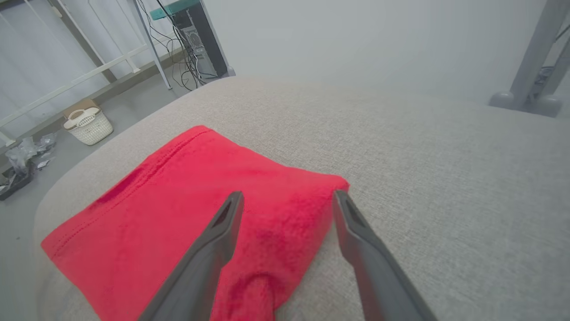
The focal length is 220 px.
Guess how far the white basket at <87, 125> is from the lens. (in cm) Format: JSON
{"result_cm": 109.1}
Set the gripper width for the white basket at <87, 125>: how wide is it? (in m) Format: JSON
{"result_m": 0.176}
